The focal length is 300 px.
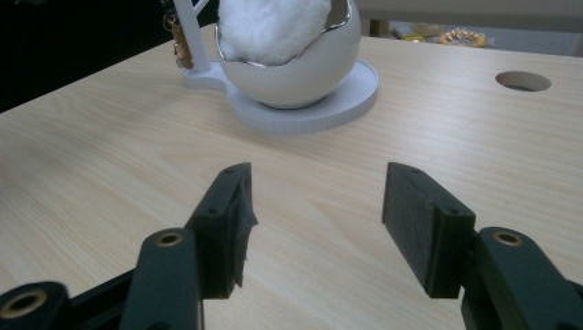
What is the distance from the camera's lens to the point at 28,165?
0.29 metres

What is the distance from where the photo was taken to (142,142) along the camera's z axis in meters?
0.30

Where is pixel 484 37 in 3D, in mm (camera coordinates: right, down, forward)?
(1264, -829, 1934)

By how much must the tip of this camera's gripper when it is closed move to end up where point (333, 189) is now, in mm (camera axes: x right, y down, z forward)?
(23, 12, 114)

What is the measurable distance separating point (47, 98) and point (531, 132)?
569 mm

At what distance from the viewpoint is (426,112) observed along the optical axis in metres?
0.29

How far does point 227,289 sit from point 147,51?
1.805 ft

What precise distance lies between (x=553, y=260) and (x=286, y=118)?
21.4cm

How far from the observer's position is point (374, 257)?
18.0cm

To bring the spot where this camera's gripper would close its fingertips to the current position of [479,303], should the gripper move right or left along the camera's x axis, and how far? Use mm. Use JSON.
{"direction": "right", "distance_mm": 33}

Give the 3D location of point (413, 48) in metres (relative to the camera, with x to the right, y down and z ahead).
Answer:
(0.170, -0.161, 0.412)

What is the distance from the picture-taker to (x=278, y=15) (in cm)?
22.4

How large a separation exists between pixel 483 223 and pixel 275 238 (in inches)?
5.26

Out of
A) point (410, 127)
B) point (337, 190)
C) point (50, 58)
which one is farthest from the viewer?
point (50, 58)

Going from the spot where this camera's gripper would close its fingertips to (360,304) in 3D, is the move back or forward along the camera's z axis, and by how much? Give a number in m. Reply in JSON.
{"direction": "forward", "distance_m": 0.048}

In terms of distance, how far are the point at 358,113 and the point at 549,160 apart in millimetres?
154

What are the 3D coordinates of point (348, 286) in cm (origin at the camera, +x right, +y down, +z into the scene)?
(3.3, 6.9, 16.9)

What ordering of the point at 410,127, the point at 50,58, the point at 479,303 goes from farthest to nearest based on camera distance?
the point at 50,58 → the point at 410,127 → the point at 479,303

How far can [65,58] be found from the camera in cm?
53.4

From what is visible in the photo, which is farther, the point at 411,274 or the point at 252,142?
the point at 252,142

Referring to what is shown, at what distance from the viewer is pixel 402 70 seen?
365 millimetres

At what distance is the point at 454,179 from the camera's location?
22.0cm

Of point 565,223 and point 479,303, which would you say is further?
point 565,223

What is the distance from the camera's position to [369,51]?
1.377 feet

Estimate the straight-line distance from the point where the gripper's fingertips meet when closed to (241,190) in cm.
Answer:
3.3

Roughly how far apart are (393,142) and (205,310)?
7.68 inches

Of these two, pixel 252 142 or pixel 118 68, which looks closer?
pixel 252 142
